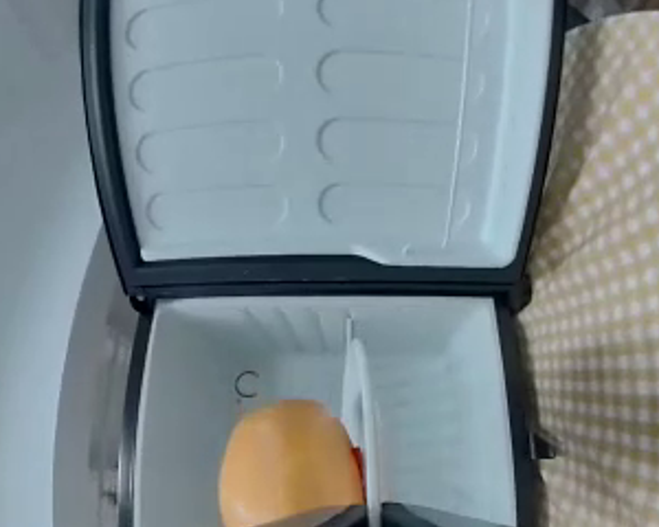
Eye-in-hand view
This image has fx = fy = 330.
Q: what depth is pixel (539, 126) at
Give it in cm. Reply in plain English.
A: Depth: 25.1 cm.
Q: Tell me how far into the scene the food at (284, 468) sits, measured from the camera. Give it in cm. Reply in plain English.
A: Its depth is about 11.8 cm.
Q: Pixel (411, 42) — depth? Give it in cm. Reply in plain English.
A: Estimated at 27.4 cm.
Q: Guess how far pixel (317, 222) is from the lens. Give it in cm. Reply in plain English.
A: Close to 33.9 cm.
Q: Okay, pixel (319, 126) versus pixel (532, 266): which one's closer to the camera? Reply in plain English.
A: Pixel (319, 126), it seems.
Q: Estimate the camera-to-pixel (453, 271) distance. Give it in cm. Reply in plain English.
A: The depth is 33.7 cm.
